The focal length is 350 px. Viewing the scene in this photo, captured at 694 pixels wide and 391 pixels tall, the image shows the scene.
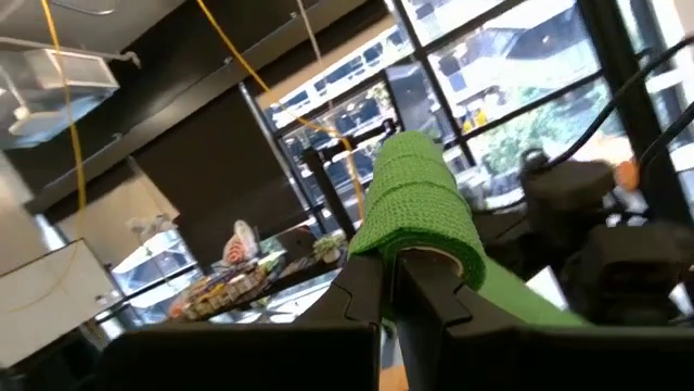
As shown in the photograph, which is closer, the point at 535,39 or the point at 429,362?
the point at 429,362

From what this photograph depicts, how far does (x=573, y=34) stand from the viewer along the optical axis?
9.354ft

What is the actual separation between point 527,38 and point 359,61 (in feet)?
4.77

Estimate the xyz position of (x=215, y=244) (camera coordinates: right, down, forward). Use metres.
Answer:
(-1.499, 0.507, 3.881)

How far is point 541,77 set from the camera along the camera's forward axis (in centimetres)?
297.8

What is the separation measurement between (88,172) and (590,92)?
5160 millimetres

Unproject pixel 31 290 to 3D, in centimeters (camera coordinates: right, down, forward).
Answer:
(-326.8, 93.7, 355.4)

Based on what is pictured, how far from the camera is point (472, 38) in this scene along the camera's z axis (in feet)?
9.92

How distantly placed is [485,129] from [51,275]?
471.3cm

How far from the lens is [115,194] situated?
4.02m

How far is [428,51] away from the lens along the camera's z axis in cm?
311.5

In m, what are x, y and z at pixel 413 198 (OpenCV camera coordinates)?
(0.019, 0.000, 0.105)

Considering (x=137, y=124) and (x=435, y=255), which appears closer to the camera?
(x=435, y=255)

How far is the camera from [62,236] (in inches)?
167.74

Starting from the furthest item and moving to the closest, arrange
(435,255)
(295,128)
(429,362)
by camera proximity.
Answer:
1. (295,128)
2. (435,255)
3. (429,362)

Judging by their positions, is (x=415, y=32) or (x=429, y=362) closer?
(x=429, y=362)

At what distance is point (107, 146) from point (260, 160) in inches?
70.28

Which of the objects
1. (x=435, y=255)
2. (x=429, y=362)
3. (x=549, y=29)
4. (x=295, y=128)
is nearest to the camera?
(x=429, y=362)

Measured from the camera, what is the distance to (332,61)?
332.6 cm

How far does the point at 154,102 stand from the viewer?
143.04 inches

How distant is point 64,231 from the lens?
13.927 feet

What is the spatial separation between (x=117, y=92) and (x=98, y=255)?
1.99 m

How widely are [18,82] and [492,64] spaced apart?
3.77m
